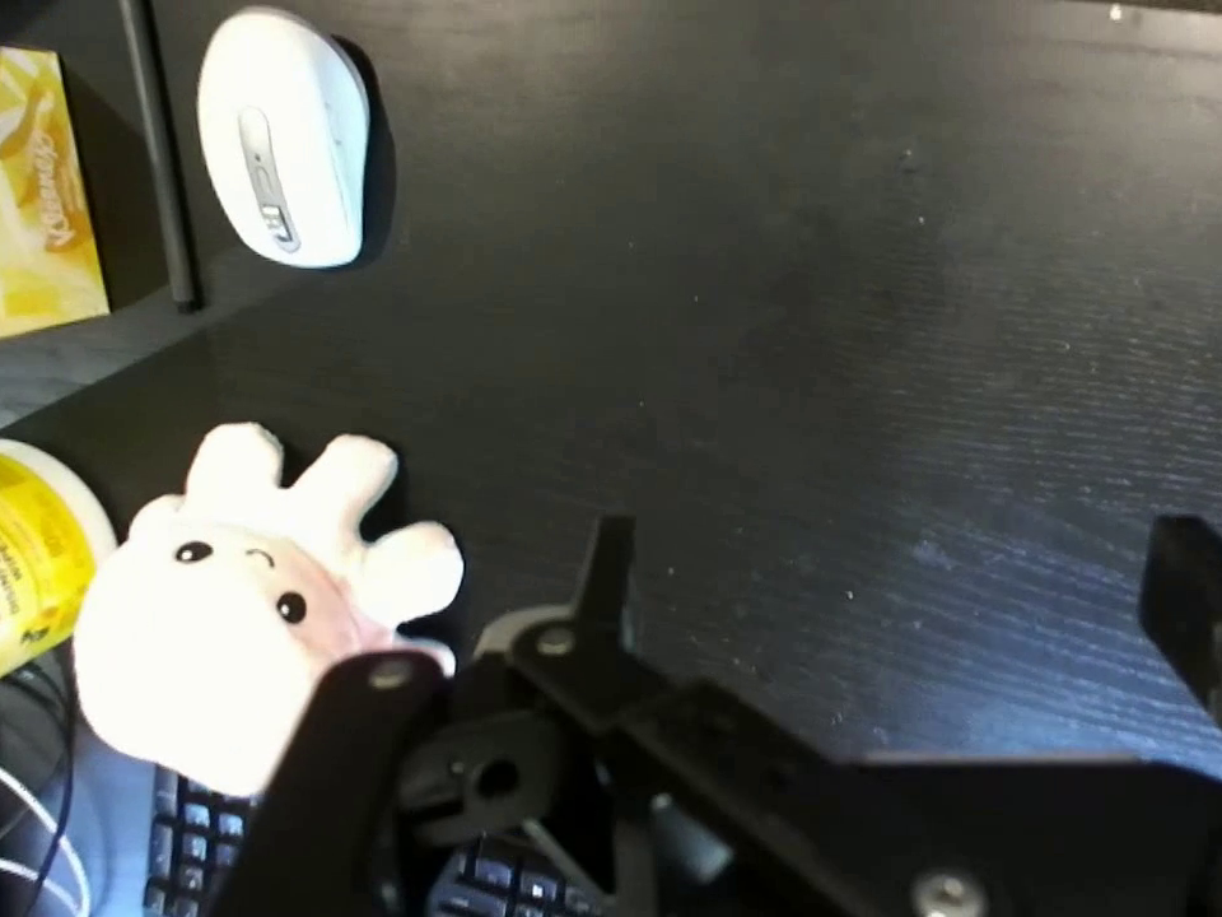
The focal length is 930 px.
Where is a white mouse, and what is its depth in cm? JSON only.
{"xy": [279, 80], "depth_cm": 35.5}
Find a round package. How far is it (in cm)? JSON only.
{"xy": [8, 530], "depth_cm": 41.8}
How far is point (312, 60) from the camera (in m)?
0.357
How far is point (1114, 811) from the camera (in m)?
0.090
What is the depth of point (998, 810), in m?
0.090
